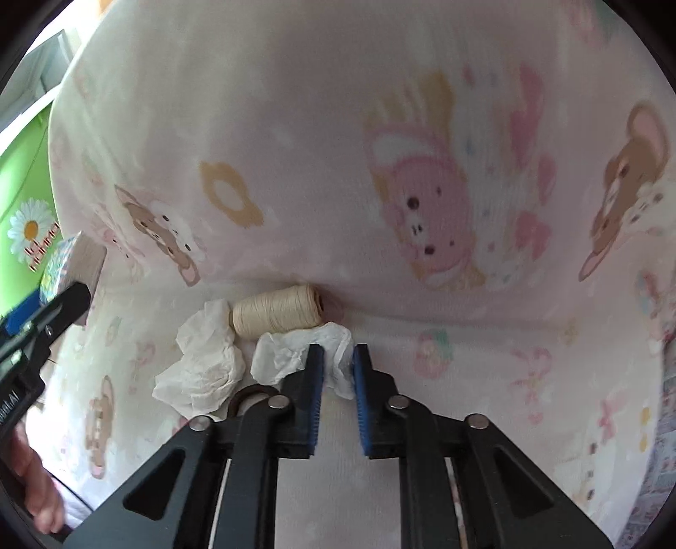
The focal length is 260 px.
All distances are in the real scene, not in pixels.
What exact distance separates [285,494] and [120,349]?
0.17 meters

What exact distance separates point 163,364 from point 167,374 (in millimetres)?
19

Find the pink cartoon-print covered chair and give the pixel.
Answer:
(380,127)

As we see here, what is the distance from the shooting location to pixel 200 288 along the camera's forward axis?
16.8 cm

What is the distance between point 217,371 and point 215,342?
19 millimetres

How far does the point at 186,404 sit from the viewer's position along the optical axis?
118mm

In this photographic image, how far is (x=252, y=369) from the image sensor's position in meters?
0.12

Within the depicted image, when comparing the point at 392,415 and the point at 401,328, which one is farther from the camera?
the point at 401,328

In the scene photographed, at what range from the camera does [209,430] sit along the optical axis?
6.3cm

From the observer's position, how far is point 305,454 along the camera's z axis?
0.07 m

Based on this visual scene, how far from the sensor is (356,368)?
10.3 centimetres

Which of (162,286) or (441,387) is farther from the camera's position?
(162,286)

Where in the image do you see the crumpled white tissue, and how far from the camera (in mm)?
(296, 351), 126 mm

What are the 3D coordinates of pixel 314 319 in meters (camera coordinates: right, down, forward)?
(-0.012, 0.018, 0.132)

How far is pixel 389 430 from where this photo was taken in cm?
7.0

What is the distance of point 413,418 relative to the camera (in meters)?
0.07

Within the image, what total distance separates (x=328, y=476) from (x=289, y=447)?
5.0 centimetres

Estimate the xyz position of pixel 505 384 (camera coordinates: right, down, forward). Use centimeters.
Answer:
(8.1, 4.9, 10.1)

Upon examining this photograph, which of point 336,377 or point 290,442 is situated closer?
point 290,442
